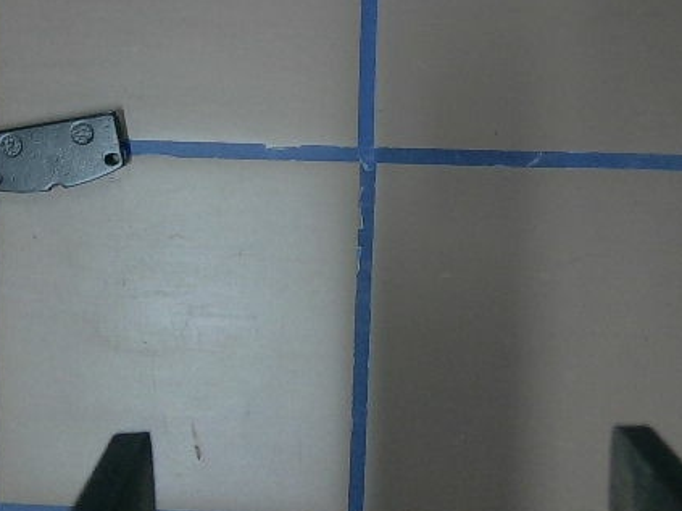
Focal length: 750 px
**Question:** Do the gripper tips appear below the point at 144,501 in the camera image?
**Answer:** No.

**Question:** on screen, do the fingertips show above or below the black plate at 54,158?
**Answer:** Below.

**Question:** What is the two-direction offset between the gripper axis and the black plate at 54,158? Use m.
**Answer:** Left 0.177 m, up 0.035 m.

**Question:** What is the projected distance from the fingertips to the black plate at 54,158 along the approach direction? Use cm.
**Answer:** Approx. 30.3 cm.

